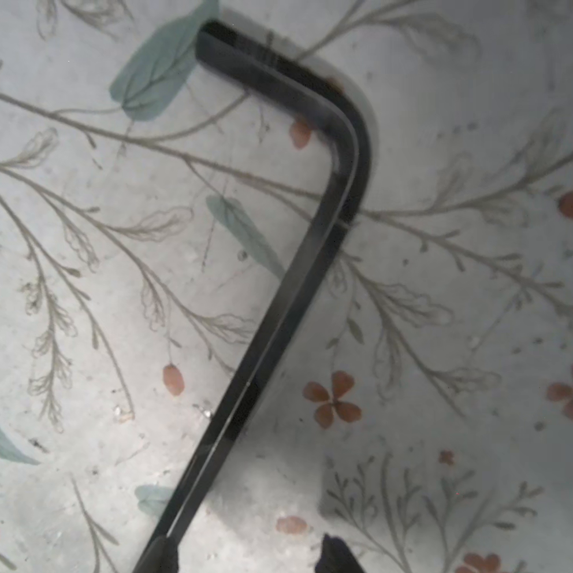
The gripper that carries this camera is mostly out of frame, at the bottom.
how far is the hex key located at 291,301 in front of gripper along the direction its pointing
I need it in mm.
The hex key located at 291,301 is 27 mm ahead.
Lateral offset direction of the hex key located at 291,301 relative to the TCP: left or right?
Confirmed: right.
